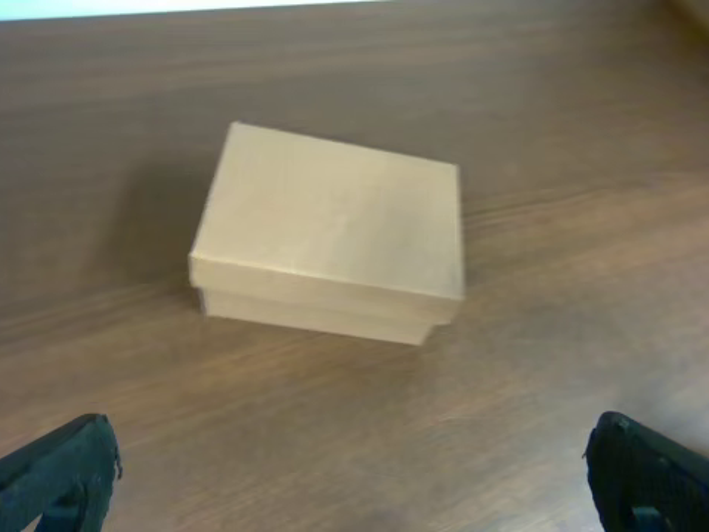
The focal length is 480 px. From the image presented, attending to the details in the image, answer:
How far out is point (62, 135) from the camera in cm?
48.5

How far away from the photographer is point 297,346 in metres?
0.41

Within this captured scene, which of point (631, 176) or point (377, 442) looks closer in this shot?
point (377, 442)

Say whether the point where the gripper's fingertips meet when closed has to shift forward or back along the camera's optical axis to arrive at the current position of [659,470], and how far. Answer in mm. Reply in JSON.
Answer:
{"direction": "back", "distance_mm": 21}

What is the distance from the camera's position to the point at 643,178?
61.8 cm

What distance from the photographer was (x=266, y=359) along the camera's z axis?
1.324 feet

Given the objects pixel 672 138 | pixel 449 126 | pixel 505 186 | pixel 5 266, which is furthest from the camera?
pixel 672 138

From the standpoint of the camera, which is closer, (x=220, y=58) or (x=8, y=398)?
(x=8, y=398)

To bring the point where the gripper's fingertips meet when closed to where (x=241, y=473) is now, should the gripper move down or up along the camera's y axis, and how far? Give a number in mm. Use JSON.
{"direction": "down", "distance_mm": 120}

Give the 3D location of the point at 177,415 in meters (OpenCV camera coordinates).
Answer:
(-0.136, 0.115, 0.368)

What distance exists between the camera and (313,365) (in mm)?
408

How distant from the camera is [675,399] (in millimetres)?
456

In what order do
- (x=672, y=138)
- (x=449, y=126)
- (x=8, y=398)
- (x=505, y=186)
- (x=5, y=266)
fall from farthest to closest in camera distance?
1. (x=672, y=138)
2. (x=449, y=126)
3. (x=505, y=186)
4. (x=5, y=266)
5. (x=8, y=398)

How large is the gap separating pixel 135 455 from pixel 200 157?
29.5 cm

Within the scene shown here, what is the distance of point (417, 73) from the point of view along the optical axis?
0.64 metres

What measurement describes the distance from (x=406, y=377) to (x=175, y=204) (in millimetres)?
274

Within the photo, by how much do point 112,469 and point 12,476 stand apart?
28 millimetres

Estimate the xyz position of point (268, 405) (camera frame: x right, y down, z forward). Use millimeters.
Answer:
(-69, 112, 384)

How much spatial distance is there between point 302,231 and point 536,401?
0.857 feet

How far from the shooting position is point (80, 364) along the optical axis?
37.4cm

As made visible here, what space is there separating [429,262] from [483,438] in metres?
0.16

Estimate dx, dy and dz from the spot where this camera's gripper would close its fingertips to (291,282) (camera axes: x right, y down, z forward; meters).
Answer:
(-0.045, -0.022, 0.249)

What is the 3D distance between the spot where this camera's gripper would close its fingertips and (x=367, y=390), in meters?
0.32

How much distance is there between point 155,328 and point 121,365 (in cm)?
3.9

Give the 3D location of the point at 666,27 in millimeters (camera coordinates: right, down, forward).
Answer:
(560, -428, 848)

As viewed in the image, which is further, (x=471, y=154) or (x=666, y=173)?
(x=666, y=173)

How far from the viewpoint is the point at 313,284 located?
34.4cm
